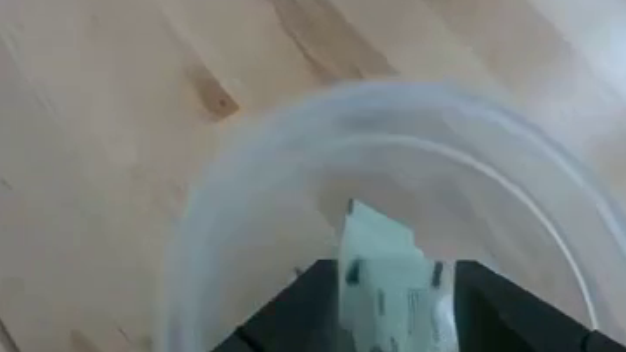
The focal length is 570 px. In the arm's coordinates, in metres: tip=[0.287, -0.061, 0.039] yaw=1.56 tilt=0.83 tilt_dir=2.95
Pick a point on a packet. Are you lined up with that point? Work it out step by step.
Packet: at (382, 298)
Where the gripper would land if it went straight down: (392, 310)
Gap right in the picture ≈ -0.002 m
Gap up in the picture ≈ 0.002 m
Picture right, in the arm's axes = (cos(yaw), sin(yaw)) = (cos(1.56), sin(1.56)) = (0.011, 1.000)
Picture up, in the arm's axes = (-sin(yaw), cos(yaw)) = (-1.000, 0.011)
Move = gap right × picture right + gap up × picture up = -0.002 × (0.011, 1.000) + 0.002 × (-1.000, 0.011) = (-0.002, -0.002) m
Target = tip + move = (0.287, -0.061) + (-0.002, -0.002) = (0.285, -0.063) m
Length of the move = √((-0.002)² + (-0.002)²) = 0.003 m
Lined up (within 0.02 m)? 0.003 < 0.02, so yes
